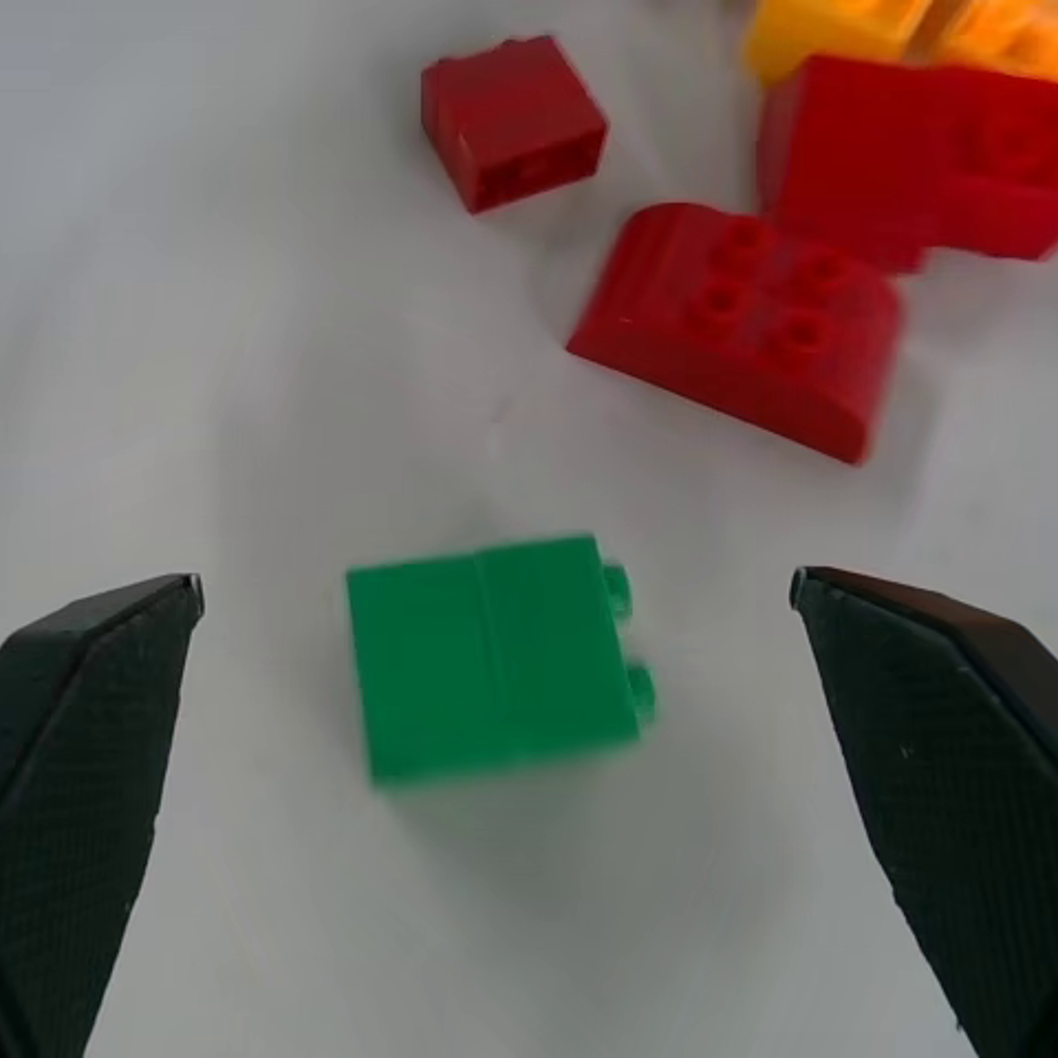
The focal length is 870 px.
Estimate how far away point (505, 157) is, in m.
0.172
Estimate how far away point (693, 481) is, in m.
0.165
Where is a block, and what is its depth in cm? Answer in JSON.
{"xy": [494, 686], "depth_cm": 12.1}
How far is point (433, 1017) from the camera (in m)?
0.132
